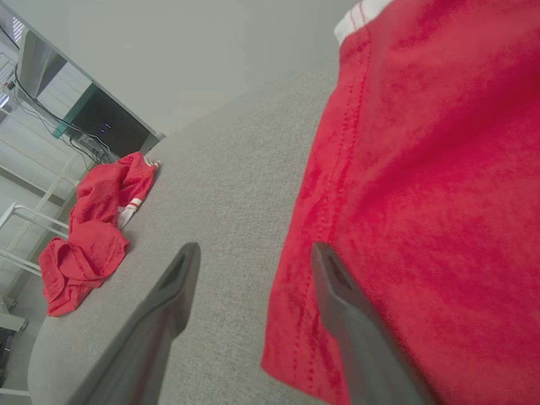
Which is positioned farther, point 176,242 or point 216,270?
point 176,242

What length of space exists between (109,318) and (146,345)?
0.23 m

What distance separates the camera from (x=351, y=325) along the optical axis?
0.242ft

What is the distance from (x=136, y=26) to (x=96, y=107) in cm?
142.2

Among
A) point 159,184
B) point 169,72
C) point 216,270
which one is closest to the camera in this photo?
point 216,270

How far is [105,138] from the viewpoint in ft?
6.25

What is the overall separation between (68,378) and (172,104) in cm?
86.5

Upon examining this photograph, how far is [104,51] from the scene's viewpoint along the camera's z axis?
0.83 meters

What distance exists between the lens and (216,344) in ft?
0.49

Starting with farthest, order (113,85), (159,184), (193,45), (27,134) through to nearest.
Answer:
(27,134) → (113,85) → (193,45) → (159,184)

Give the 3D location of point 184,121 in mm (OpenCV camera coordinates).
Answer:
(-297, -282, 981)

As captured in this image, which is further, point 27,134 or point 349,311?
point 27,134

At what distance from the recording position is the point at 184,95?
886 millimetres

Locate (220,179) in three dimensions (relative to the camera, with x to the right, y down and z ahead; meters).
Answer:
(-0.046, -0.020, 0.255)

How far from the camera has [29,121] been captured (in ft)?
7.61

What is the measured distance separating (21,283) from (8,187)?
34.17 inches

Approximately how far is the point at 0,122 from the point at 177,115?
2.32 meters

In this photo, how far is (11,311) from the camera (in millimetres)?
2242

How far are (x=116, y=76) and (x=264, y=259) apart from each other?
975mm

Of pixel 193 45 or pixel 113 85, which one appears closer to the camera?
pixel 193 45

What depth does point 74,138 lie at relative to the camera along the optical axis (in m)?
1.80

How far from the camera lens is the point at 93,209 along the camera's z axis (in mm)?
329

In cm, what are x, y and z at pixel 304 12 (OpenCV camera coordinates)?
(6.7, -37.4, 58.4)
